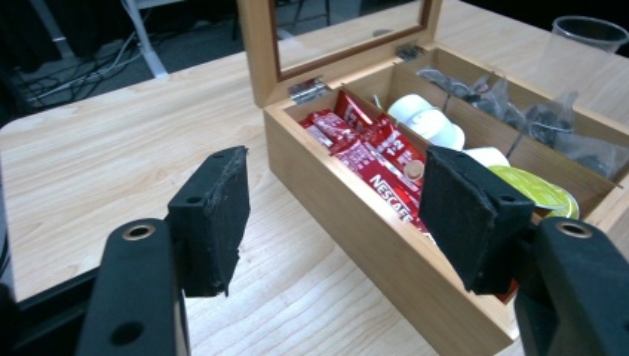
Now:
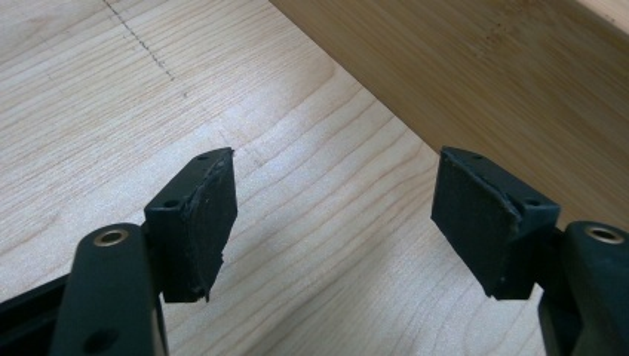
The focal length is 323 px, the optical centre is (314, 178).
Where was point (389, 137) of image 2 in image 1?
[363, 291]
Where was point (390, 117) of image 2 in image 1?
[364, 278]
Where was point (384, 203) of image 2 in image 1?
[357, 334]
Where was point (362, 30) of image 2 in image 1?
[345, 232]
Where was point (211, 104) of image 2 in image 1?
[263, 267]
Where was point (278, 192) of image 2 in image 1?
[296, 323]
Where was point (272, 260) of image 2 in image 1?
out of view
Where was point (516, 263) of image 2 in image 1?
on the gripper
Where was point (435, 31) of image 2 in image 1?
[375, 244]
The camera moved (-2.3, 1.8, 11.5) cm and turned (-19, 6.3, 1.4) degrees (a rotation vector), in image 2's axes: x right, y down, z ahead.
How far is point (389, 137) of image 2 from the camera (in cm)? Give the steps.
In image 1: (363, 291)
Lens distortion: small
Corrected for the turn = (363, 291) rotated by (19, -6.3, -1.4) degrees = (326, 178)
Parallax in x = 326 - 389 = -63 px
Pixels from centre = 326 - 314 = 12 px
Depth = (focal length * move right - pixels from centre * move ahead) / parallax = (323 * (-2.3) - 12 * 11.5) / (-63) = (-742.9 - 138) / (-63) = -880.9 / (-63) = 14.0 cm
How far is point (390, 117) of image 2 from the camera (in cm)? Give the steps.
In image 1: (364, 278)
Lens distortion: small
Corrected for the turn = (364, 278) rotated by (19, -6.3, -1.4) degrees = (327, 167)
Parallax in x = 327 - 390 = -63 px
Pixels from centre = 327 - 314 = 13 px
Depth = (focal length * move right - pixels from centre * move ahead) / parallax = (323 * (-2.3) - 13 * 11.5) / (-63) = (-742.9 - 149.5) / (-63) = -892.4 / (-63) = 14.2 cm
